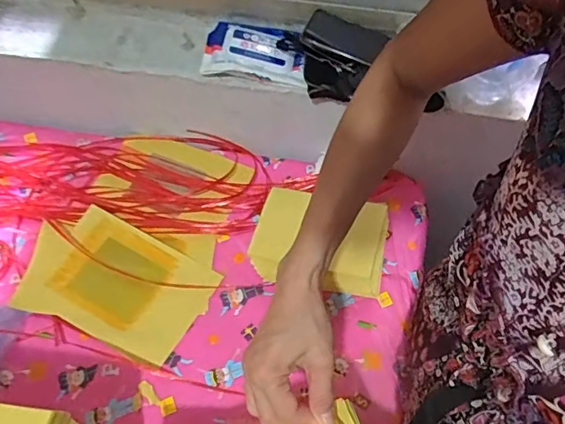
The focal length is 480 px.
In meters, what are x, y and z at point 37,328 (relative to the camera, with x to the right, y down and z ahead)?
(-0.322, 0.159, 0.669)

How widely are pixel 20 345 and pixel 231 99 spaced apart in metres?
0.437

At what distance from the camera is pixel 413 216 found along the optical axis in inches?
27.87

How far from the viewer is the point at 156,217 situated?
74.8 cm

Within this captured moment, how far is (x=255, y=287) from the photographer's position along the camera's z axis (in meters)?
0.673

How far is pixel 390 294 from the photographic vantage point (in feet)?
2.116

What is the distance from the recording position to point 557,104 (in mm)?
230

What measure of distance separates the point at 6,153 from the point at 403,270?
2.189ft

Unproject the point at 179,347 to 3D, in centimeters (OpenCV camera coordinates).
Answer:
(-13.5, 18.2, 64.0)

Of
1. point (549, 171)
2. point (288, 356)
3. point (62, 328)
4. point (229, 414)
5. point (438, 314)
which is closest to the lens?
point (549, 171)

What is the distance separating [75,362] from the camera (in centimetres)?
64.3

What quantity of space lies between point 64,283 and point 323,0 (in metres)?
0.528

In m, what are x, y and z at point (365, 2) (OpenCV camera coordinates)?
(0.114, -0.279, 0.658)

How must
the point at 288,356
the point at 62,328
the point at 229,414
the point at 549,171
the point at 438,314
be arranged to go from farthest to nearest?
the point at 62,328 > the point at 229,414 > the point at 438,314 > the point at 288,356 > the point at 549,171

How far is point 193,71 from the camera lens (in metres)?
0.734

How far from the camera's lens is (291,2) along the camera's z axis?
2.272 ft

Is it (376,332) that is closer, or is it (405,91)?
(405,91)

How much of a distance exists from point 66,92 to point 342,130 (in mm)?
575

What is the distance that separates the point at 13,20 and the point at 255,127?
424mm

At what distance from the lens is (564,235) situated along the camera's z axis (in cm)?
22.3

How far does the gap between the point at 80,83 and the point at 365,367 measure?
23.91 inches

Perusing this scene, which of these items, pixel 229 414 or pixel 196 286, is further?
pixel 196 286

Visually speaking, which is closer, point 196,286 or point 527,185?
point 527,185
